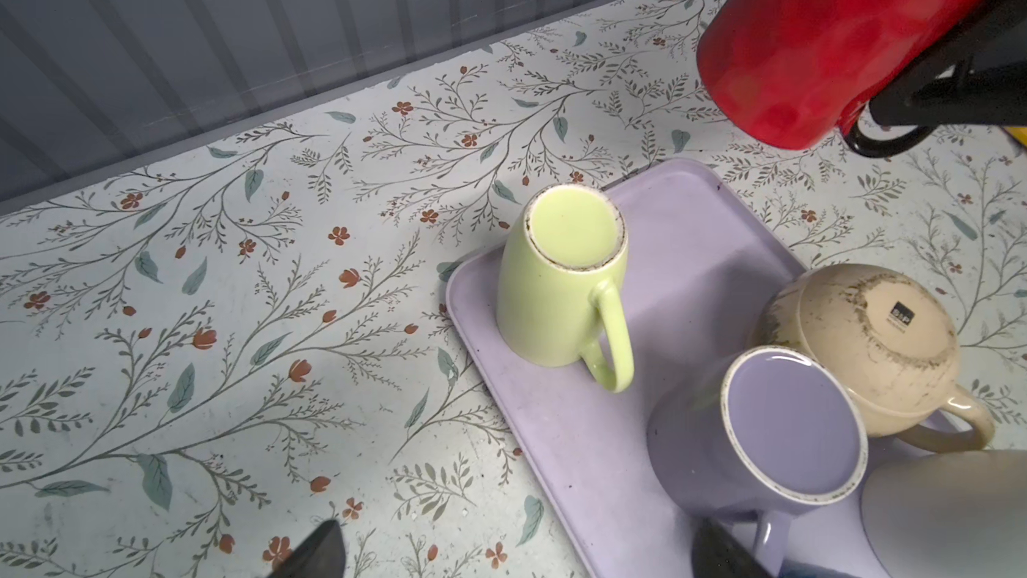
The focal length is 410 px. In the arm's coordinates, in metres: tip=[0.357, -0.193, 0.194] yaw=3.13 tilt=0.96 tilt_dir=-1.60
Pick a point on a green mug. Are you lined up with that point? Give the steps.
Green mug: at (558, 295)
Spot straight below the gripper: (505, 547)
Offset right in the picture ≈ 0.028 m
Offset up in the picture ≈ 0.113 m
Picture right, in the arm's axes = (cos(yaw), sin(yaw)) = (cos(3.13), sin(3.13)) = (-1.000, 0.012)
Picture up, in the arm's axes = (-sin(yaw), cos(yaw)) = (-0.012, -1.000)
Move = offset right × picture right + offset up × picture up = 0.028 × (-1.000, 0.012) + 0.113 × (-0.012, -1.000) = (-0.029, -0.113) m
Goal = tip + move = (0.357, -0.193) + (-0.029, -0.113) = (0.328, -0.306) m
Distance to move = √((-0.029)² + (-0.113)²) = 0.117 m
Lined up (within 0.02 m)? 0.117 ≥ 0.02, so no
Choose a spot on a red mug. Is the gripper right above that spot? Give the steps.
Red mug: at (832, 35)
Spot straight below the gripper: (505, 547)
Offset right in the picture ≈ 0.138 m
Offset up in the picture ≈ 0.178 m
Picture right, in the arm's axes = (cos(yaw), sin(yaw)) = (cos(3.13), sin(3.13)) = (-1.000, 0.012)
Picture up, in the arm's axes = (-sin(yaw), cos(yaw)) = (-0.012, -1.000)
Move = offset right × picture right + offset up × picture up = 0.138 × (-1.000, 0.012) + 0.178 × (-0.012, -1.000) = (-0.140, -0.176) m
Goal = tip + move = (0.357, -0.193) + (-0.140, -0.176) = (0.217, -0.369) m
Distance to move = √((-0.140)² + (-0.176)²) = 0.225 m
Lined up (within 0.02 m)? 0.225 ≥ 0.02, so no
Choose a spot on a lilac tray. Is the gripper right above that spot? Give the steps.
Lilac tray: at (691, 238)
Spot straight below the gripper: (505, 547)
Offset right in the picture ≈ 0.160 m
Offset up in the picture ≈ 0.216 m
Picture right, in the arm's axes = (cos(yaw), sin(yaw)) = (cos(3.13), sin(3.13)) = (-1.000, 0.012)
Picture up, in the arm's axes = (-sin(yaw), cos(yaw)) = (-0.012, -1.000)
Move = offset right × picture right + offset up × picture up = 0.160 × (-1.000, 0.012) + 0.216 × (-0.012, -1.000) = (-0.163, -0.214) m
Goal = tip + move = (0.357, -0.193) + (-0.163, -0.214) = (0.194, -0.407) m
Distance to move = √((-0.163)² + (-0.214)²) = 0.269 m
Lined up (within 0.02 m)? 0.269 ≥ 0.02, so no
